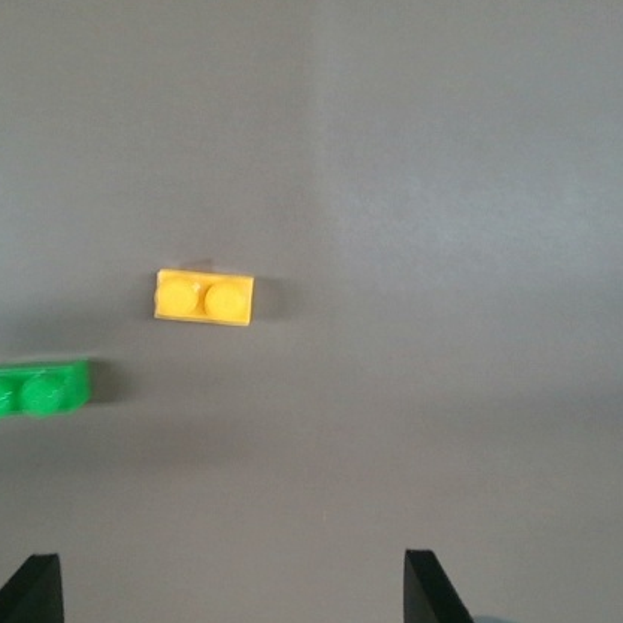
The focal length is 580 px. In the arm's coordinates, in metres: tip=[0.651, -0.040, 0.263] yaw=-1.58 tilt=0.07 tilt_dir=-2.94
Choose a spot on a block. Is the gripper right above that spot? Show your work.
Block: pixel (186, 296)
Where the gripper would land: (253, 373)
Error right in the image: about -0.041 m
Error up in the image: about 0.061 m
Image right, in the arm's axes = (cos(yaw), sin(yaw)) = (cos(-1.58), sin(-1.58)) = (-0.009, -1.000)
Image up, in the arm's axes = (-sin(yaw), cos(yaw)) = (1.000, -0.009)
Move = error right * image right + error up * image up = -0.041 * (-0.009, -1.000) + 0.061 * (1.000, -0.009) = (0.061, 0.040) m
Goal = tip + move = (0.651, -0.040) + (0.061, 0.040) = (0.712, 0.000) m
Distance to move = sqrt(0.061^2 + 0.040^2) = 0.073 m
Lined up (within 0.02 m)? 0.073 >= 0.02, so no
